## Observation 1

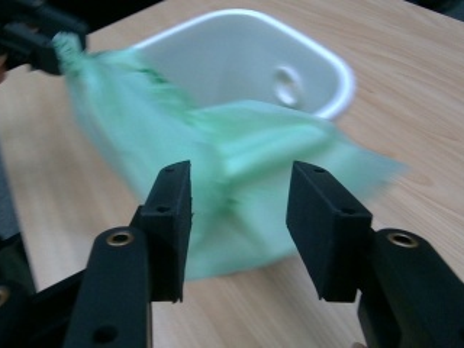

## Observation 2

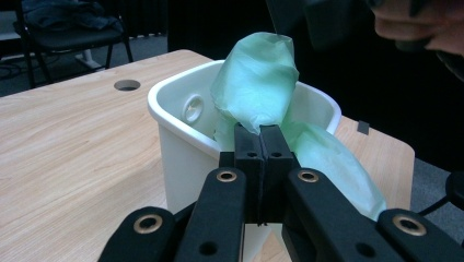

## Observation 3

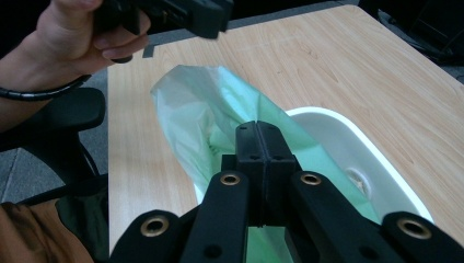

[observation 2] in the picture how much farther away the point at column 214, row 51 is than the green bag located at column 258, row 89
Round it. around 1.31m
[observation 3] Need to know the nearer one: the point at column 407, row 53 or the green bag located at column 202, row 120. the green bag located at column 202, row 120
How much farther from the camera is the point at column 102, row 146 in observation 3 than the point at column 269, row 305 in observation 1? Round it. 0.85m
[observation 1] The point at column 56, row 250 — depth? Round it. around 0.29m
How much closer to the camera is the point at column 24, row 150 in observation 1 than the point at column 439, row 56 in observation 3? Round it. 0.94m
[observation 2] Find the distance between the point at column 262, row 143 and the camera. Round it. around 0.09m
